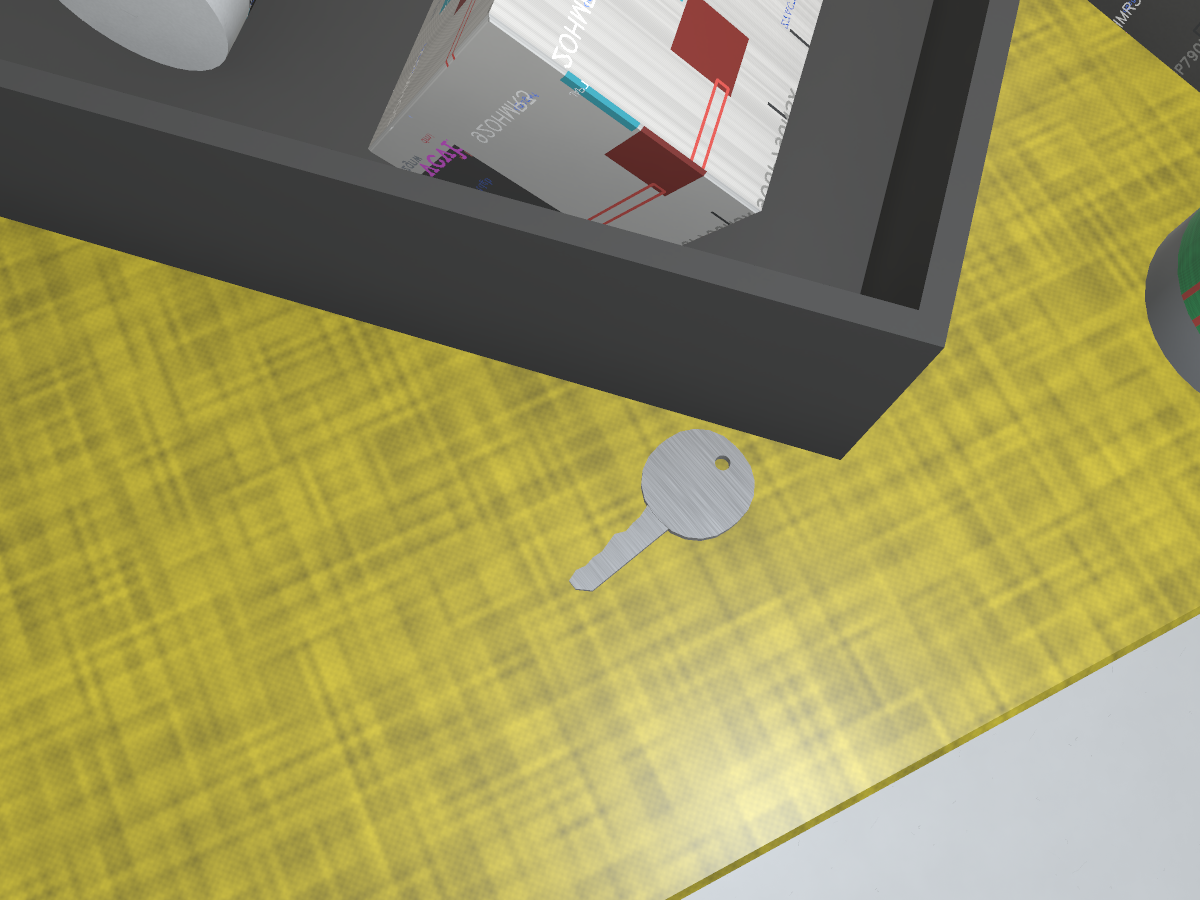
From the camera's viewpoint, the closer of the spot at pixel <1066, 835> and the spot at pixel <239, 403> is the spot at pixel <239, 403>.
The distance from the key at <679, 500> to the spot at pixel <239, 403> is 4.7 inches.
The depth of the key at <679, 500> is 9.1 inches.
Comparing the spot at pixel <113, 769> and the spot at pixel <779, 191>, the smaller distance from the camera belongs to the spot at pixel <113, 769>.
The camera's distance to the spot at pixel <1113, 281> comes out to 9.9 inches.
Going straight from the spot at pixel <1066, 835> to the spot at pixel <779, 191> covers 32.9 inches.
